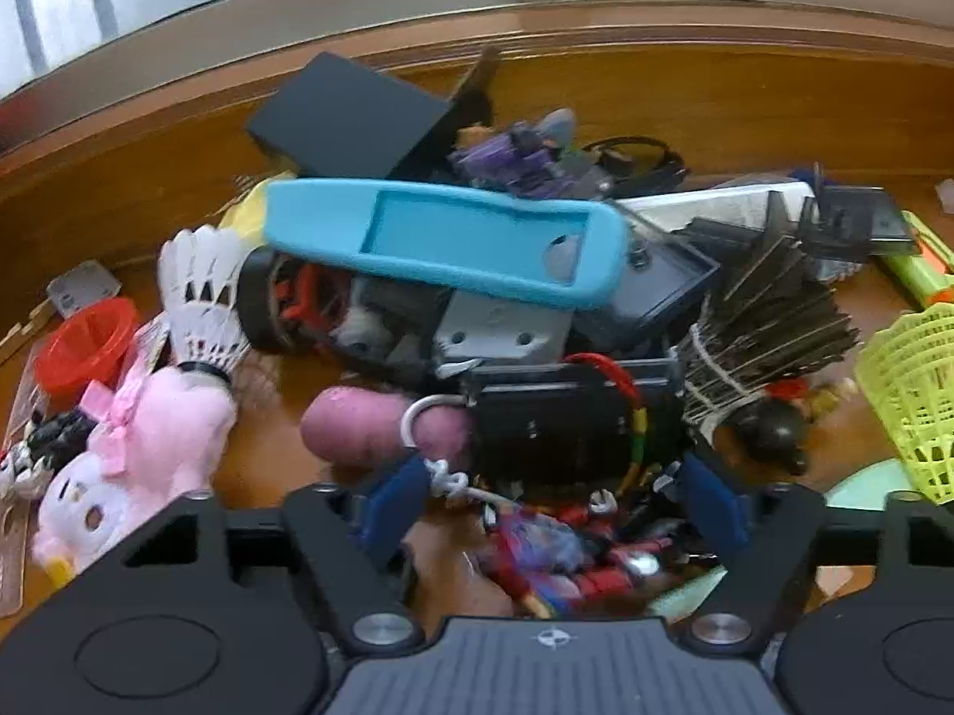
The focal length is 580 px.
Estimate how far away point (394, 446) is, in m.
0.168
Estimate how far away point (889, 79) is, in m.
0.295
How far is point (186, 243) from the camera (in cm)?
21.4
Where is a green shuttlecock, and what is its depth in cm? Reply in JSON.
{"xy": [942, 395], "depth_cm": 14.7}
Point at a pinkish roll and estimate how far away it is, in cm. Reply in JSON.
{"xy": [371, 426], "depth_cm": 17.2}
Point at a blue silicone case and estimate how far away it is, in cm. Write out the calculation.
Pixel: (456, 241)
Opposite edges: (440, 286), (451, 186)
Size in pixels = √((451 - 440)² + (286 - 186)²) = 101 px
Physical size ≈ 3.5 cm
Depth = focal length × physical size / size in pixels = 580 × 3.5 / 101 = 20.1 cm
